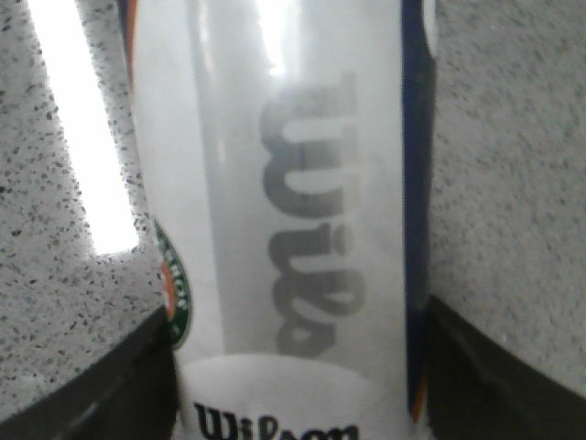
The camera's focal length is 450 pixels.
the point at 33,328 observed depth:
0.180 m
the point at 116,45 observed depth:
0.179 m
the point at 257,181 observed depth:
0.073 m
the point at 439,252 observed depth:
0.211 m
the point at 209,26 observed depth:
0.068 m
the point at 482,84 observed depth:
0.210 m
